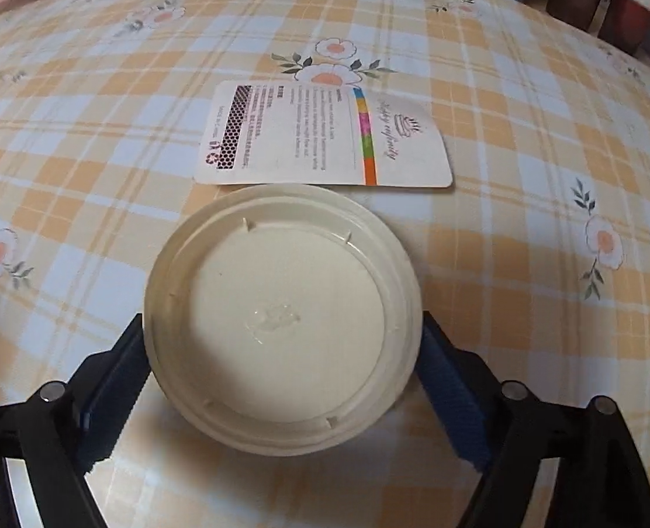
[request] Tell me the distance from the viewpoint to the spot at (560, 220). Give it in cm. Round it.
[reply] approximately 15 centimeters
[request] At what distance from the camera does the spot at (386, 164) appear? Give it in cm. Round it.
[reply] approximately 15 centimeters
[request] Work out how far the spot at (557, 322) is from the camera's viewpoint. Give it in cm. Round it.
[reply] approximately 13 centimeters
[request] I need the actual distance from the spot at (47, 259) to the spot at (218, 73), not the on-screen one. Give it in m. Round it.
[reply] approximately 0.15 meters
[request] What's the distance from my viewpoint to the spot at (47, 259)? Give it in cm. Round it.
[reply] approximately 14 centimeters
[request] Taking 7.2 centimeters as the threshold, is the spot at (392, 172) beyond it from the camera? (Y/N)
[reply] Y
